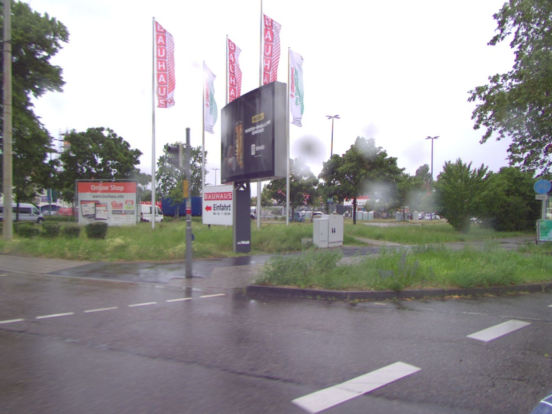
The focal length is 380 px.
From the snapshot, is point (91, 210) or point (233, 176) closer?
point (233, 176)

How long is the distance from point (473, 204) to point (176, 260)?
20.9 metres

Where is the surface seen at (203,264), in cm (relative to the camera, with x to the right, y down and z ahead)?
(-201, 153, 1038)

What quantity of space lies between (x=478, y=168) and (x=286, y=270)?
23.8 m

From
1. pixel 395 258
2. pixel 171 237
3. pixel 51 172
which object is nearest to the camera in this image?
pixel 395 258

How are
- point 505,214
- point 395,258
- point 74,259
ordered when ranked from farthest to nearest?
point 505,214
point 74,259
point 395,258

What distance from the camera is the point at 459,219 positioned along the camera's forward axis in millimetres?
26373

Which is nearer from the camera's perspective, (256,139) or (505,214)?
(256,139)

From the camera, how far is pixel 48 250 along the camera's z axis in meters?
11.4

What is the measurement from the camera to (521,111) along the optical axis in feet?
63.8

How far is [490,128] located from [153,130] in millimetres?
17435

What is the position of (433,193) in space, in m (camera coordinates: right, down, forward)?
(10.69, -0.90, 27.01)

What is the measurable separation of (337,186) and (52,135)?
23.8m

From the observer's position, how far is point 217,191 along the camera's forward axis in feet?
65.4

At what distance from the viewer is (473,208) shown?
25891 mm

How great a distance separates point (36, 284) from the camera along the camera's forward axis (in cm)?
766

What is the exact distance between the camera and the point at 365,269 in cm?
851

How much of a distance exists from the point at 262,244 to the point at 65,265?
22.9 feet

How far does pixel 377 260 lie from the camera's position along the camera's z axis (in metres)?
8.92

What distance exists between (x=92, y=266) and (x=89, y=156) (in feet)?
72.4

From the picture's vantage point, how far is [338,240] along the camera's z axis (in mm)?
16071

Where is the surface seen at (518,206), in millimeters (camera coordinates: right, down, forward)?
(17566, -61, 29260)

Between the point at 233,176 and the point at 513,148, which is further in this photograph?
the point at 513,148
